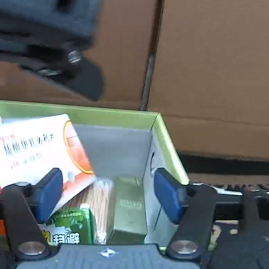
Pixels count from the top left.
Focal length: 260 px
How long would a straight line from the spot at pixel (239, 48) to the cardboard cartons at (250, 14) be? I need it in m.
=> 0.042 metres
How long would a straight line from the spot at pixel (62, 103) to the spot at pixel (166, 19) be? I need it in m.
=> 0.137 metres
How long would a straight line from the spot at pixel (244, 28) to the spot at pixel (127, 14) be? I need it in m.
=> 0.134 metres
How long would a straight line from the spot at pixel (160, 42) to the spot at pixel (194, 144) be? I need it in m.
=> 0.132 metres
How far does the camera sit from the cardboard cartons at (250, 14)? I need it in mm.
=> 247 millimetres
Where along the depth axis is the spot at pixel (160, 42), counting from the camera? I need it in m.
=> 0.246 metres
